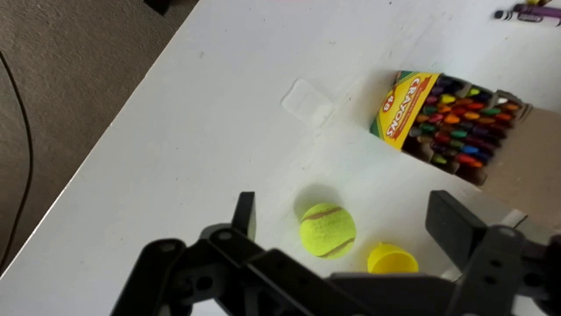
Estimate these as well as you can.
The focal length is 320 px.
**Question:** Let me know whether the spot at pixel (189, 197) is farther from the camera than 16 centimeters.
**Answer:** Yes.

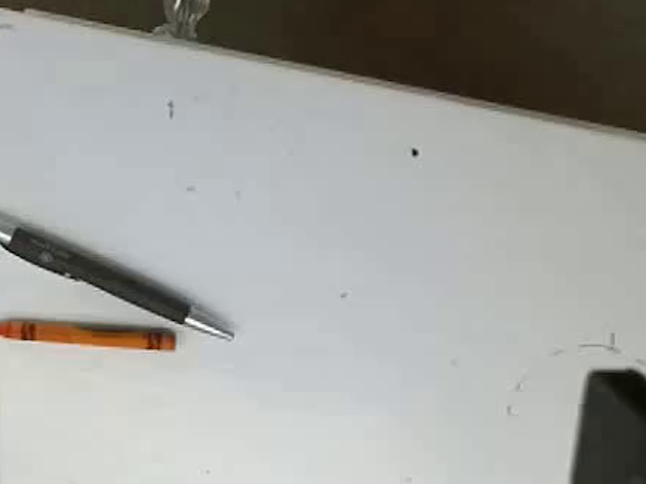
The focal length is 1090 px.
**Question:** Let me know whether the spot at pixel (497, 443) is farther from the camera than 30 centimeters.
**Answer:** Yes.

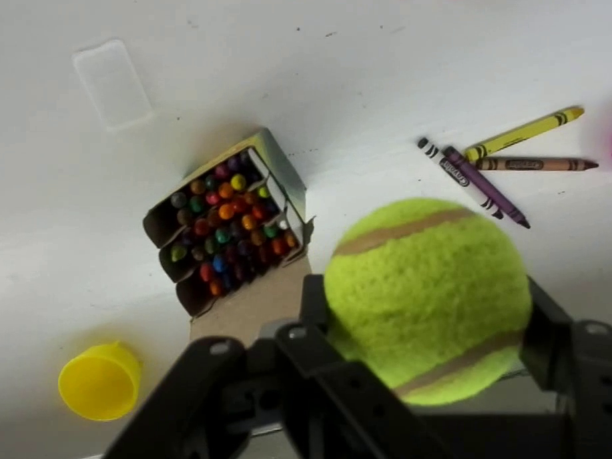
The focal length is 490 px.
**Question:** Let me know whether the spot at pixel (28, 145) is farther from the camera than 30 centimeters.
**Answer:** Yes.

